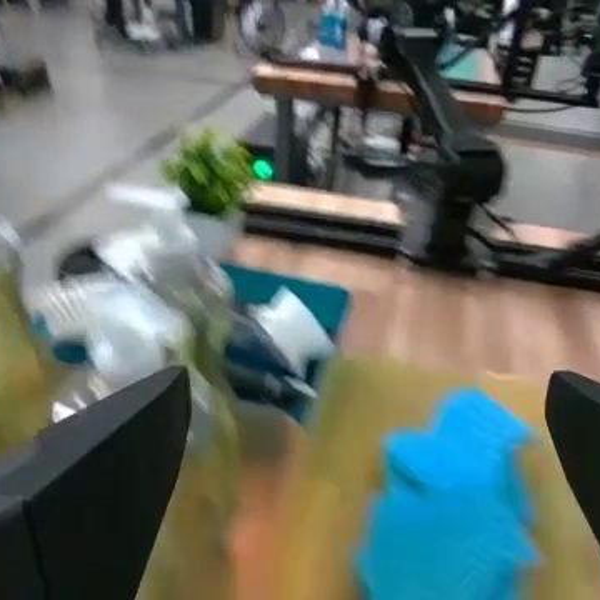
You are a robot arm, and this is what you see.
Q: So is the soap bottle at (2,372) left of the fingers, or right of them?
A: Left
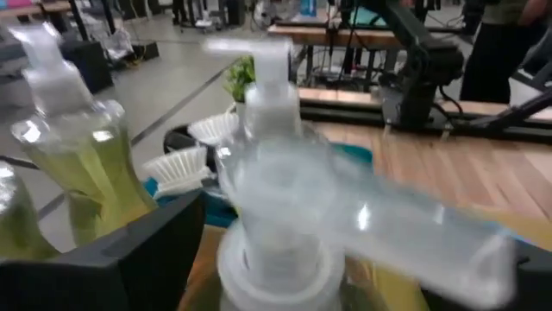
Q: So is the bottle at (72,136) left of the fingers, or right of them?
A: Left
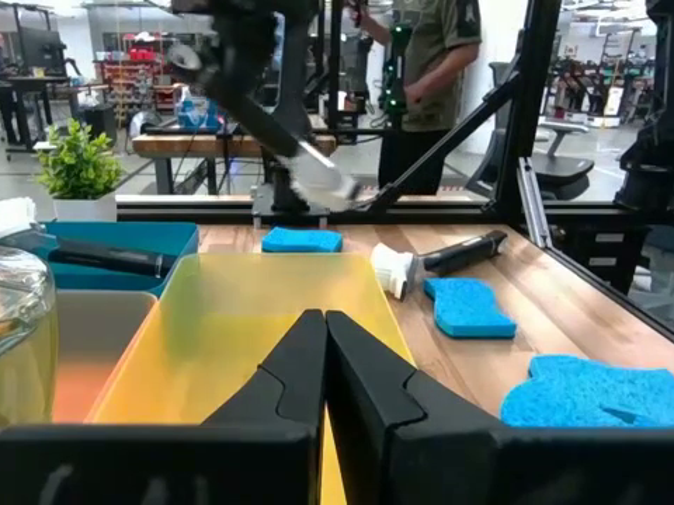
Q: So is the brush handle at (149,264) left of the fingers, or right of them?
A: Left
